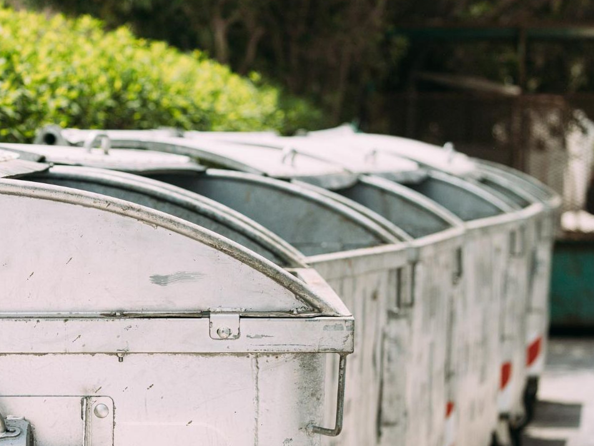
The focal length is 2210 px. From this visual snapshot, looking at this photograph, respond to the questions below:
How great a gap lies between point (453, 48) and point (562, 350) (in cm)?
724

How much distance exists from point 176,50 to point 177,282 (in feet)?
42.7

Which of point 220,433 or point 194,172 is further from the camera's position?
point 194,172

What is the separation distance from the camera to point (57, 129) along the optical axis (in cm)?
863

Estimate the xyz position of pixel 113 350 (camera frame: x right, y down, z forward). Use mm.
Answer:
(-398, 277, 4793)

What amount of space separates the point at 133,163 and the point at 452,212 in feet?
16.2

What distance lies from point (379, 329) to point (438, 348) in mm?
1507

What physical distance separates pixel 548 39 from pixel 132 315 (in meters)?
18.2

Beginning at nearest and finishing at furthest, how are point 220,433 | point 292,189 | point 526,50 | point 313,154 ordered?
point 220,433
point 292,189
point 313,154
point 526,50

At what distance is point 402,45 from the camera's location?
81.9 ft

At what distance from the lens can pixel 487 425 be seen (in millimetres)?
11320

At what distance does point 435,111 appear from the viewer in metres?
21.7

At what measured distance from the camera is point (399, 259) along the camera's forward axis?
25.2 ft

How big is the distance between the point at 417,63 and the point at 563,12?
4.40 meters

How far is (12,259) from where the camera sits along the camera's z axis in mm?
4818

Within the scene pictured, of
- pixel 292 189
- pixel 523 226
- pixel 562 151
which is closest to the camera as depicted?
pixel 292 189

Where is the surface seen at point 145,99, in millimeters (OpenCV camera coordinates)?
(-885, -724, 12927)

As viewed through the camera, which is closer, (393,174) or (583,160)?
(393,174)

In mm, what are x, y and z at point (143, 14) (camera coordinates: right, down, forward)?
(-1546, -2093, 22221)

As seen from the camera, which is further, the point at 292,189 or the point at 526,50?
the point at 526,50

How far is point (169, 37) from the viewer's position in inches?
881

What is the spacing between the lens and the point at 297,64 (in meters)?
24.2

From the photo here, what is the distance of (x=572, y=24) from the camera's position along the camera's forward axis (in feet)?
70.8
